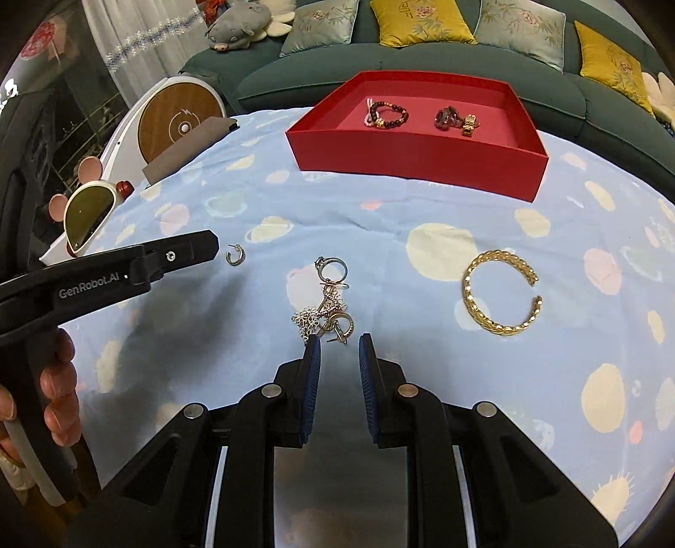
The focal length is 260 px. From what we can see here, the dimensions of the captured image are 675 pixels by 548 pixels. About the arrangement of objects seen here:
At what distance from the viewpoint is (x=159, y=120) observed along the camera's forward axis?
73.6 cm

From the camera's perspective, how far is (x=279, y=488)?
0.107 m

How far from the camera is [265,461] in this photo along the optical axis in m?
0.049

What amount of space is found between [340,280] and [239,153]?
0.910 feet

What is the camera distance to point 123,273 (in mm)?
74

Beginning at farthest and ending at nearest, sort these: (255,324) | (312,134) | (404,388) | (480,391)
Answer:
1. (312,134)
2. (255,324)
3. (480,391)
4. (404,388)

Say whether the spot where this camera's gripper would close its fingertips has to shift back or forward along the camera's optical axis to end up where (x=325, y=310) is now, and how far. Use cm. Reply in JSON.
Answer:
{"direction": "forward", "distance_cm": 3.9}

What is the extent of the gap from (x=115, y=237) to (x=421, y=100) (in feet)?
1.802

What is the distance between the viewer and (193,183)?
0.322 metres

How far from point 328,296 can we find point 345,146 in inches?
5.45

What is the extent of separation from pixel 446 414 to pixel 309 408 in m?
0.047

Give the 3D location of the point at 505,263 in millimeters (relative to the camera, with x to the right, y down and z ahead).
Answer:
(118, -7, 155)

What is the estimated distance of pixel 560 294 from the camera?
130 mm

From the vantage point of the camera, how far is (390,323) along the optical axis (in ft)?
0.503

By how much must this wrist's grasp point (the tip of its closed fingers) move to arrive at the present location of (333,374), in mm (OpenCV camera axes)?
(-4, 22, 14)

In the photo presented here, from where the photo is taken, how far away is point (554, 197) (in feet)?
0.571

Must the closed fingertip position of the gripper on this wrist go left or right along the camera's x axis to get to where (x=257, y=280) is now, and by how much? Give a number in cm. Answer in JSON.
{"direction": "left", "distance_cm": 6.3}

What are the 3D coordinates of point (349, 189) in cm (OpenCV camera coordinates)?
(1.1, -7.7, 23.0)

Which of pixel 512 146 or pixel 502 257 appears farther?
pixel 512 146

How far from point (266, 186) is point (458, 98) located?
0.322 meters

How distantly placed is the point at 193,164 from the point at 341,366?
0.408 metres

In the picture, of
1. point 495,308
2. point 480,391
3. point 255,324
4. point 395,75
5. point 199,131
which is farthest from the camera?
point 199,131

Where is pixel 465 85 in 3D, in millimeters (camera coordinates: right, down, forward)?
(193, -284, 281)

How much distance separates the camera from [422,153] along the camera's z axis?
191mm

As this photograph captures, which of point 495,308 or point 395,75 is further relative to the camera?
point 395,75

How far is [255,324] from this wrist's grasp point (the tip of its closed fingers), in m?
0.073

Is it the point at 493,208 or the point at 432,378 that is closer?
the point at 432,378
